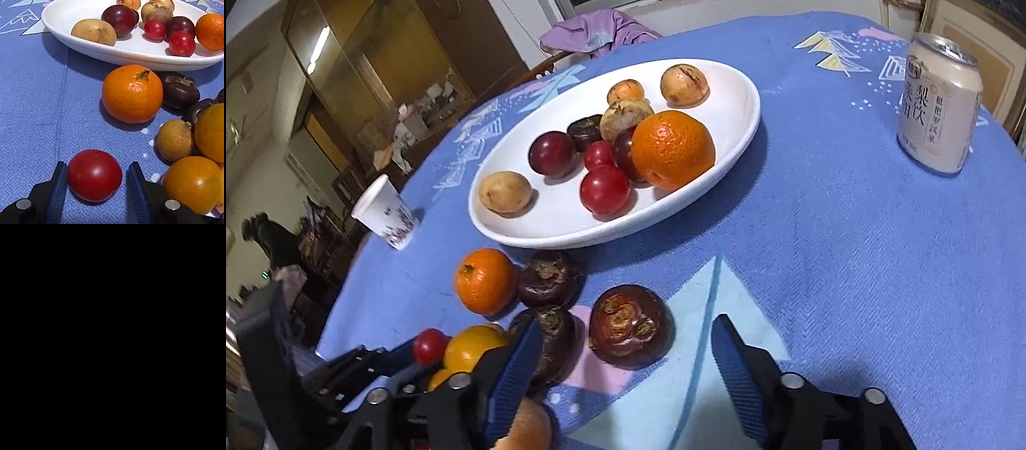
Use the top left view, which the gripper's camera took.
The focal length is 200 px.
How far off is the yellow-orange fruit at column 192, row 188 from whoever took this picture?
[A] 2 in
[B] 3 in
B
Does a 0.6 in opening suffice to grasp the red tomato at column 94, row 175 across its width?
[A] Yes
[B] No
B
